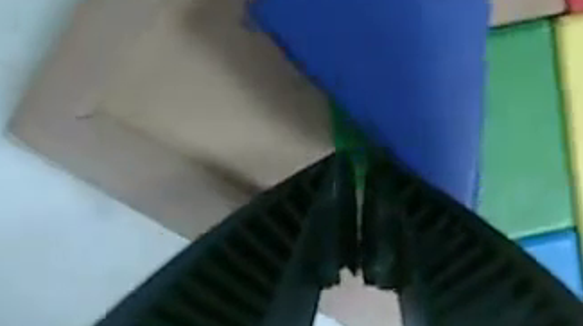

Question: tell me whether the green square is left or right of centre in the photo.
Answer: right

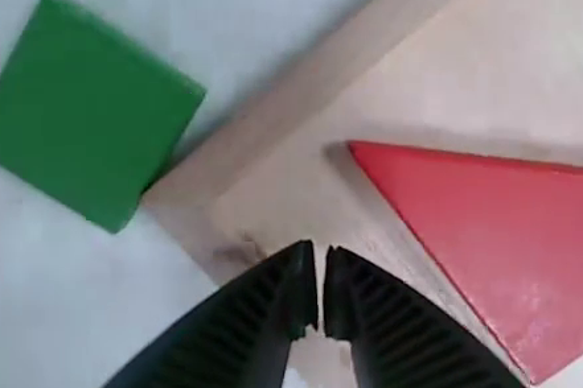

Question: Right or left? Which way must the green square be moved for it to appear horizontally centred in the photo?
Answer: right

